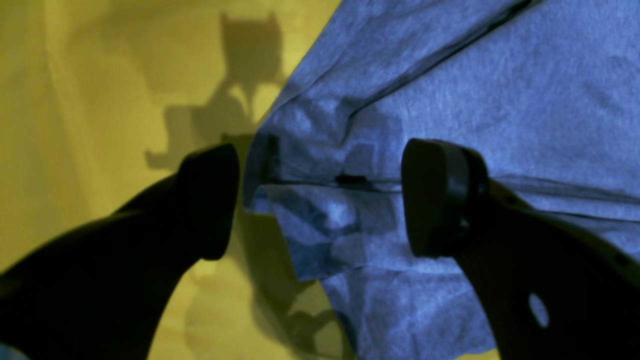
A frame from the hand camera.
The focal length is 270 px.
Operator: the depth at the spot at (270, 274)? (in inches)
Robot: The spot at (270, 274) sits about 8.1 inches away.
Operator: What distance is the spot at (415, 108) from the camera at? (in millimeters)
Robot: It's about 153 millimeters away.
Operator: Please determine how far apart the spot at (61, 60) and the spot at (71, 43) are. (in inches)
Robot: About 0.6 inches.
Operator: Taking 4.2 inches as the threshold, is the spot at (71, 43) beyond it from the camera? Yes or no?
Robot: yes
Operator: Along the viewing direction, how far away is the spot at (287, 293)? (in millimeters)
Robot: 206 millimeters.
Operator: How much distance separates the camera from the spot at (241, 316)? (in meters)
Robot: It's 0.212 meters away.
